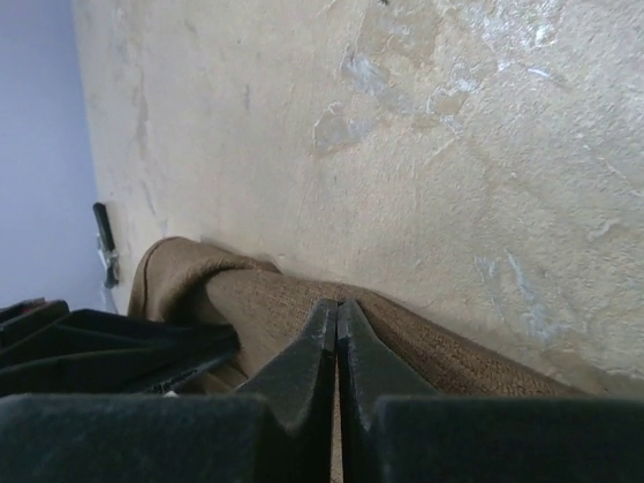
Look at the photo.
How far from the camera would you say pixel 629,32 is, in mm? 75 mm
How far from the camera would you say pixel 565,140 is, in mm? 87 mm
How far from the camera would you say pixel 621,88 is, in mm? 77 mm
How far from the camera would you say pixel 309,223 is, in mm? 173 mm
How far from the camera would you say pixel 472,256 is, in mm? 110 mm
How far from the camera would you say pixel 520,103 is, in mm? 93 mm
